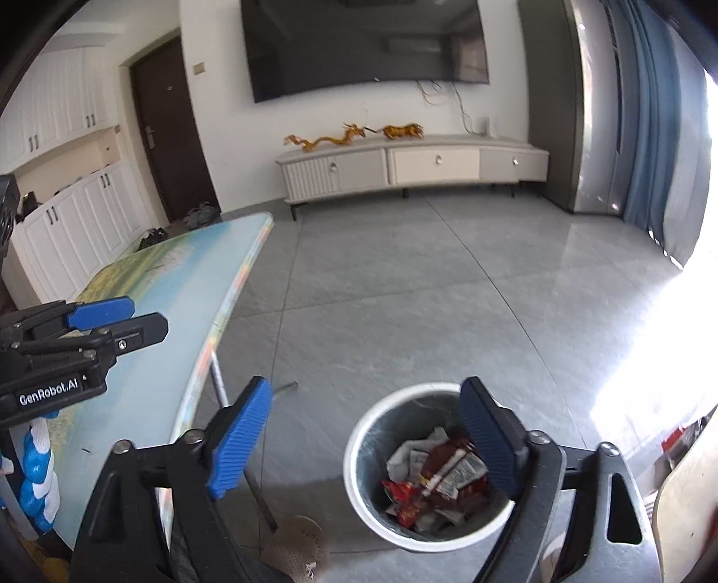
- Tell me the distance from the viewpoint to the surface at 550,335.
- Roughly 722 millimetres.
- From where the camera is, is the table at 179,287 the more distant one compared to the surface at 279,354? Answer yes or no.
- no
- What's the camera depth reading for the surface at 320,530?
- It's 401 millimetres away.
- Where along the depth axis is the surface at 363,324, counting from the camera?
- 863 millimetres from the camera.
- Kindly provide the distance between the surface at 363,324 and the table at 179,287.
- Around 603 millimetres.
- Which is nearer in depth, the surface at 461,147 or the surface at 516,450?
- The surface at 516,450, it seems.
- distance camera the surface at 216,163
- It's about 1546 millimetres away.
